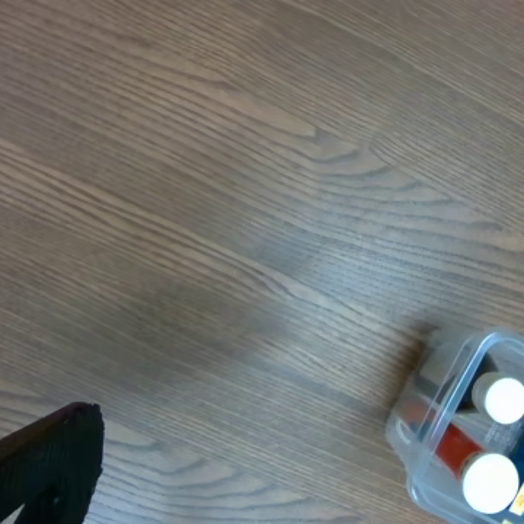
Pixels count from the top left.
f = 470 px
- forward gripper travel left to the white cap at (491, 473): 12 cm
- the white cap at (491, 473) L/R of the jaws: Right
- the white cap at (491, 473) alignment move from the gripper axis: Right 10 cm, down 16 cm
